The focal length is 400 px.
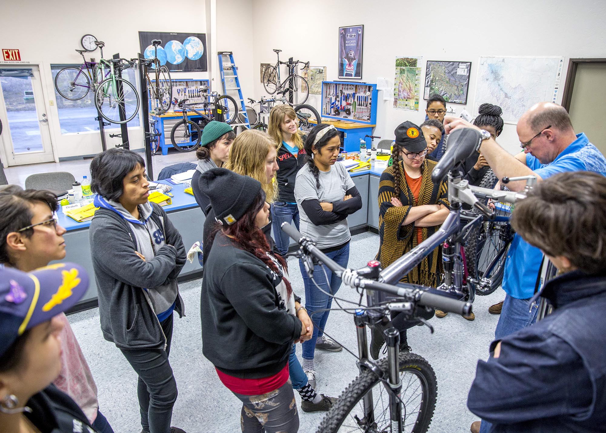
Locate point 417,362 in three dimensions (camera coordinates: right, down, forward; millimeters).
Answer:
(434, 555, 1533)

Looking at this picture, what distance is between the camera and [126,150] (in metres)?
1.87

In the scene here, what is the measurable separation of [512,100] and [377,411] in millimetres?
5121

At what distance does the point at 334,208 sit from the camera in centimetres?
249

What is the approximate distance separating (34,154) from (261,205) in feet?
29.2

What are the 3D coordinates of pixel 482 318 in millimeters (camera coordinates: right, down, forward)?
(1433, 815, 3217)

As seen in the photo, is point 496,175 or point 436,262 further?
point 436,262

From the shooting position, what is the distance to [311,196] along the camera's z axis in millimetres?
2496

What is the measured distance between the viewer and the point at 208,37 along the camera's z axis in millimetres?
10039

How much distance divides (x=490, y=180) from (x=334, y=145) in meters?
1.02

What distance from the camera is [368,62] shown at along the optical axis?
748 centimetres

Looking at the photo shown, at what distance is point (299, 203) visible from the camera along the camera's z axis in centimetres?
255

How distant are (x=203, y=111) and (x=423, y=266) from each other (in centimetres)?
829

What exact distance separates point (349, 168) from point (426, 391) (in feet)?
10.9

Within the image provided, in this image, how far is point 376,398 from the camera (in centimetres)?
159

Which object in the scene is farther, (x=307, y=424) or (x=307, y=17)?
(x=307, y=17)

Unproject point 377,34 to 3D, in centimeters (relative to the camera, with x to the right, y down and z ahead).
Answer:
(134, -325, 719)

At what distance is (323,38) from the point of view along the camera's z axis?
8.53 meters

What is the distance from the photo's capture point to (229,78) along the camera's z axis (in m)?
10.5

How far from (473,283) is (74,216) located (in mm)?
2981

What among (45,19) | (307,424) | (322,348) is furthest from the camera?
(45,19)

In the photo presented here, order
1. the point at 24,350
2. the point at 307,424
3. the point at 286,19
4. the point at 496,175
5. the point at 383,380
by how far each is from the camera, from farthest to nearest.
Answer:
the point at 286,19
the point at 307,424
the point at 496,175
the point at 383,380
the point at 24,350

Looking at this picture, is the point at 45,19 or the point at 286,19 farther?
the point at 286,19
